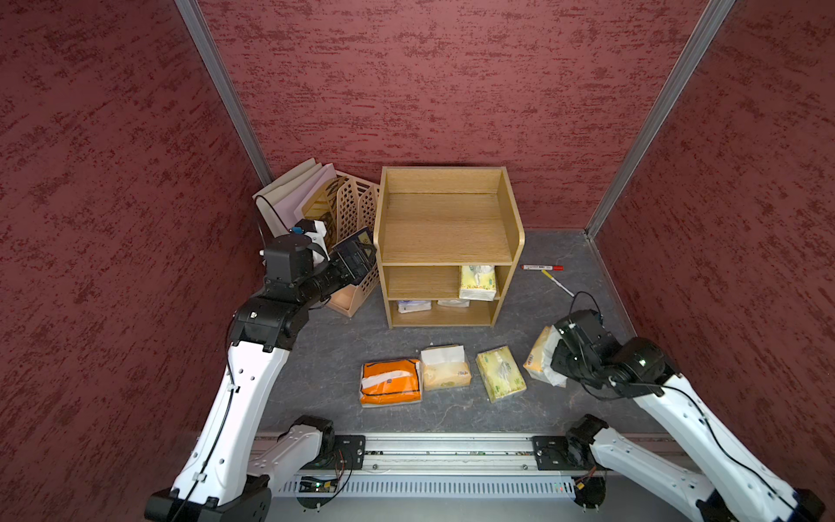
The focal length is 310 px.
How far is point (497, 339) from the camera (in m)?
0.954
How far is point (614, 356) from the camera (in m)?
0.484
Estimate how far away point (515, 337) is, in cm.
95.3
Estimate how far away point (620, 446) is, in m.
0.602
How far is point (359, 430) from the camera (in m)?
0.789
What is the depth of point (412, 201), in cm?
85.8
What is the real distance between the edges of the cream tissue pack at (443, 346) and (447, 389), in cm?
10.8
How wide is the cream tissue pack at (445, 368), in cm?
12.8
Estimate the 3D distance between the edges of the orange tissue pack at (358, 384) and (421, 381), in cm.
15.6
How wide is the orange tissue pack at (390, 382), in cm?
11.1
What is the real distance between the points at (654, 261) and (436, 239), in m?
0.678
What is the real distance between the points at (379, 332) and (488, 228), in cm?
45.9
